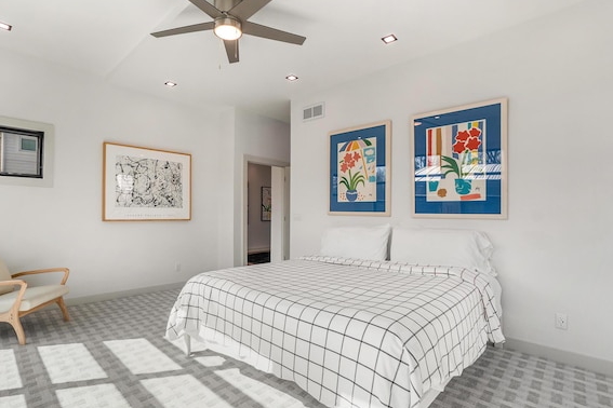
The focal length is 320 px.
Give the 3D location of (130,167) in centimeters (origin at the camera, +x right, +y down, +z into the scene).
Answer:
(-240, -49, 437)

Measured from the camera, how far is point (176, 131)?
16.1 feet

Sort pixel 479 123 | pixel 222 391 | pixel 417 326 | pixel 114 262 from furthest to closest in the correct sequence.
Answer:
pixel 114 262 > pixel 479 123 > pixel 222 391 > pixel 417 326

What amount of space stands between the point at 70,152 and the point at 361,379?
4.18 meters

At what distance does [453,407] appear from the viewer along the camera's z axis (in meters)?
1.94

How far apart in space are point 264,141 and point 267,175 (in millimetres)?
3495

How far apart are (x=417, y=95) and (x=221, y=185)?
11.0ft

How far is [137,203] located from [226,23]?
3.03m

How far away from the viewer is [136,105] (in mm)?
4471

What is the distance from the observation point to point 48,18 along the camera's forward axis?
9.25 ft

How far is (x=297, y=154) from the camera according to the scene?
4.52m

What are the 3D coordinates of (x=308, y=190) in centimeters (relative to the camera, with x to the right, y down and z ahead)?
(3, -18, 438)

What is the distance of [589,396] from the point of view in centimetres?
208

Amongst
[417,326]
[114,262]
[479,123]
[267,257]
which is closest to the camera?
[417,326]

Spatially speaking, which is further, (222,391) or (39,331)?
(39,331)

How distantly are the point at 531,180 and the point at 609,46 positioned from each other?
1093mm

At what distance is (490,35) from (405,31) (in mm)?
788

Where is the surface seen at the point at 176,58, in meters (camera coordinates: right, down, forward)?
(-1.40, -1.57, 3.46)

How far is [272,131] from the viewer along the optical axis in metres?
5.73

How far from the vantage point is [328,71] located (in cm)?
376

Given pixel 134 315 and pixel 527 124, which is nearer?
pixel 527 124

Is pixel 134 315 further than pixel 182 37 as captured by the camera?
Yes

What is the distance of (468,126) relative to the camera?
306 cm
